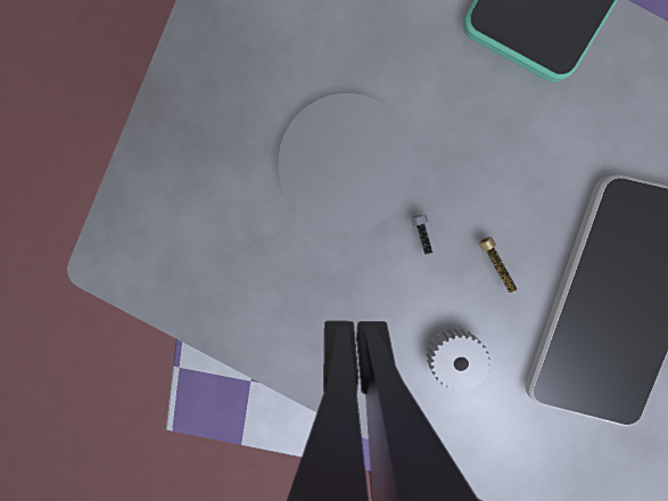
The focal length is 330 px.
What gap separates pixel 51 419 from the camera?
1064 millimetres

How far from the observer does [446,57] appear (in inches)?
8.23

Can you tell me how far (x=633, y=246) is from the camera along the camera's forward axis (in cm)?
21.2

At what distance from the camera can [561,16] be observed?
0.197 meters

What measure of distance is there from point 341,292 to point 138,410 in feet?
3.799

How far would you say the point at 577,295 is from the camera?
0.713 ft

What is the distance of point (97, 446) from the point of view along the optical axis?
42.20 inches

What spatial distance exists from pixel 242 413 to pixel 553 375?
223 mm

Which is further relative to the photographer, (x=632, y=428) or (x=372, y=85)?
(x=632, y=428)

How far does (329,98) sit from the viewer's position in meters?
0.210

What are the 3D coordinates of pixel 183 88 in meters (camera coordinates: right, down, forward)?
(-0.102, -0.109, 0.216)

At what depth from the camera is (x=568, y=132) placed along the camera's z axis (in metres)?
0.213

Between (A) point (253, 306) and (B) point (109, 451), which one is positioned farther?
(B) point (109, 451)

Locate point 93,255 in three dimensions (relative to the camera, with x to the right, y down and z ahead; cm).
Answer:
(-17.6, 0.4, 23.2)

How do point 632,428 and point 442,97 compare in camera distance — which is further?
point 632,428

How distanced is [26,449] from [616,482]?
5.230 feet

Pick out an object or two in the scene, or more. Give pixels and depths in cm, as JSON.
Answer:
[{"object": "gear", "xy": [463, 367], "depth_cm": 22.4}, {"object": "bolt", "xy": [422, 232], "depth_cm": 21.6}, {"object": "phone", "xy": [616, 303], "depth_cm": 21.7}]

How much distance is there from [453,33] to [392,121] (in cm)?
6.5
